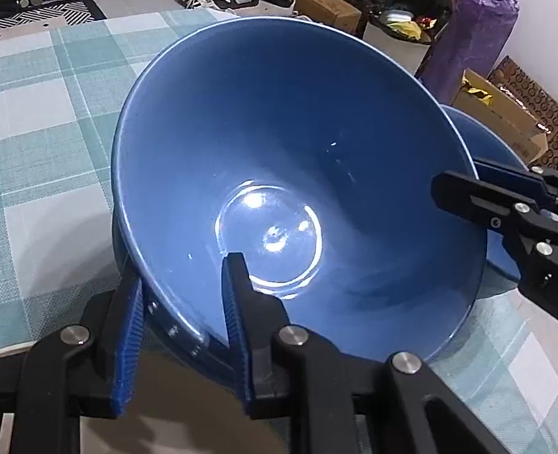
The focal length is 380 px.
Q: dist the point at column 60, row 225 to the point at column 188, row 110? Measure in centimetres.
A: Looks like 16.8 centimetres.
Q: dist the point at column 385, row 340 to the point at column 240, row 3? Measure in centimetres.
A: Looks like 198.3 centimetres.
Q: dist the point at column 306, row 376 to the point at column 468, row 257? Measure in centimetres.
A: Looks like 15.4 centimetres.
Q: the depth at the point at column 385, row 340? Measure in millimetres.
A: Close to 180 millimetres.
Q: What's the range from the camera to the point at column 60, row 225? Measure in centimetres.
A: Roughly 26.1 centimetres from the viewpoint.
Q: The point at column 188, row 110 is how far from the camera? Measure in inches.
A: About 6.7 inches from the camera.
